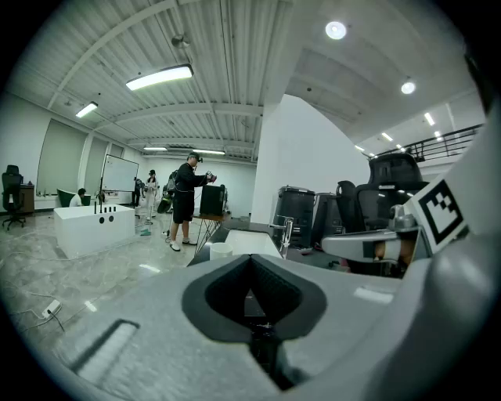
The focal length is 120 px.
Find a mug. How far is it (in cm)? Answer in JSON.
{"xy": [221, 250], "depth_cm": 39.3}
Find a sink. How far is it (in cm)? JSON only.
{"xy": [254, 241], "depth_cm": 75.9}
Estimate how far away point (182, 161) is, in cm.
426.1
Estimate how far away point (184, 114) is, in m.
2.43
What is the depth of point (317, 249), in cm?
199.1
